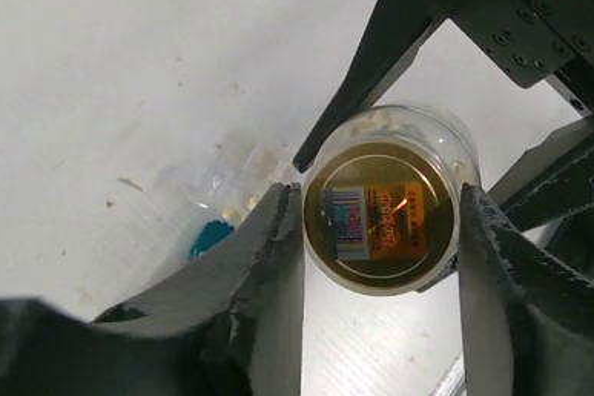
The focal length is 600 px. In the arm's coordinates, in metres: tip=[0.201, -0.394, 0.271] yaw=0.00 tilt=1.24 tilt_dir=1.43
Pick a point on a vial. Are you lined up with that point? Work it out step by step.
Vial: pixel (389, 175)
Going straight down, the gripper lands at: (387, 197)
Gap right in the picture: about -0.003 m
Gap up in the picture: about 0.003 m
Picture right, in the arm's axes = (cos(yaw), sin(yaw)) = (cos(0.00), sin(0.00)) = (1.000, 0.000)
Picture up, in the arm's axes = (-sin(yaw), cos(yaw)) = (0.000, 1.000)
Move = gap right * picture right + gap up * picture up = -0.003 * (1.000, 0.000) + 0.003 * (0.000, 1.000) = (-0.003, 0.003) m
Goal = tip + move = (0.201, -0.394) + (-0.003, 0.003) = (0.198, -0.391) m
Distance to move = sqrt((-0.003)^2 + 0.003^2) = 0.004 m
Lined up (within 0.02 m)? 0.004 < 0.02, so yes
